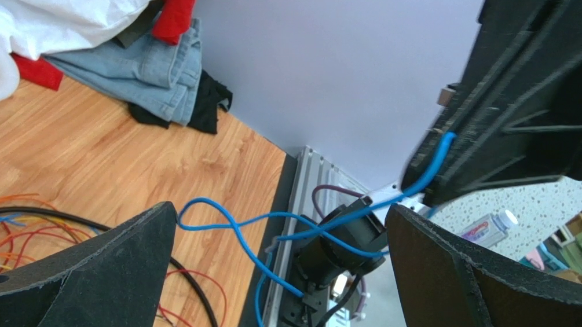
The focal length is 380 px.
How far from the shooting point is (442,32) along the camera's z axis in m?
0.632

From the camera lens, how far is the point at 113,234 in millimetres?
104

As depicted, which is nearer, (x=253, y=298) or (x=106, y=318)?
(x=106, y=318)

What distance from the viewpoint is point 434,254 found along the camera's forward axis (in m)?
0.103

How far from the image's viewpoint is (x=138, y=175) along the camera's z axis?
1.590 feet

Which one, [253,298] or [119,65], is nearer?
[253,298]

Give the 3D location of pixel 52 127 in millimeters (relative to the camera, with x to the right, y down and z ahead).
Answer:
(-291, -44, 448)

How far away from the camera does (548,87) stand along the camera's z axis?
4.88 inches

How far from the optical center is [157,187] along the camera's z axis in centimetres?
49.3

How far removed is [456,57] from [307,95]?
271 mm

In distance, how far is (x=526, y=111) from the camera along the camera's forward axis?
127 mm

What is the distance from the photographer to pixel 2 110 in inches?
16.57

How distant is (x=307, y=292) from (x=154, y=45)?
434 millimetres

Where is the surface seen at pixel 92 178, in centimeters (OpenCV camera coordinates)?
(-23.6, 1.8, 43.9)

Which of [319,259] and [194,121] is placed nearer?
[319,259]

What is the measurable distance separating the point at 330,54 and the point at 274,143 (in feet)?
0.735

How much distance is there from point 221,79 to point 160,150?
9.66 inches
